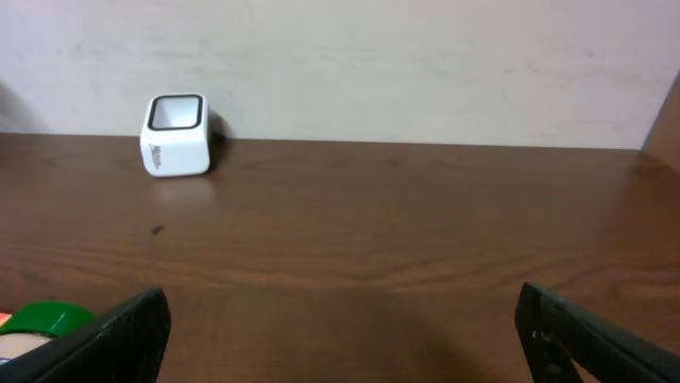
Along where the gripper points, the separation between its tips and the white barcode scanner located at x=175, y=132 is 39 centimeters.
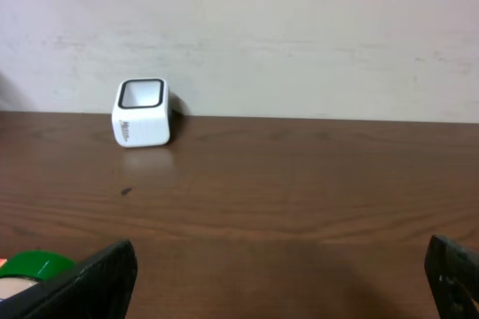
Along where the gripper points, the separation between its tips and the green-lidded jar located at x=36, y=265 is 8 centimeters.
